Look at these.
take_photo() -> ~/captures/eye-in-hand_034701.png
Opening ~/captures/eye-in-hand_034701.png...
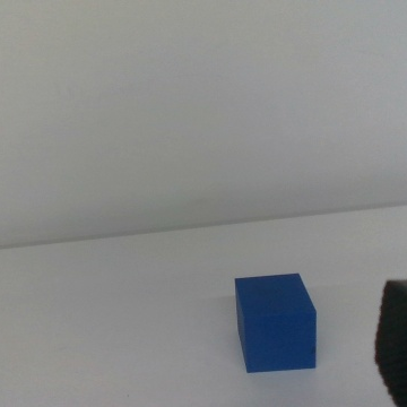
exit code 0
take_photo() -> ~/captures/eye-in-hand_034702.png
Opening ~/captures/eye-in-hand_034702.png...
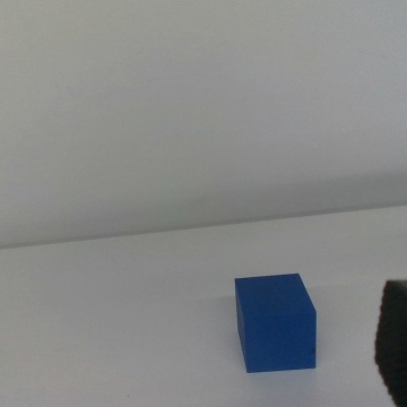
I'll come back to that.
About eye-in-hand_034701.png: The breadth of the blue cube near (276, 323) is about 53 mm.
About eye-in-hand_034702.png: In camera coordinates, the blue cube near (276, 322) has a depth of 353 mm.
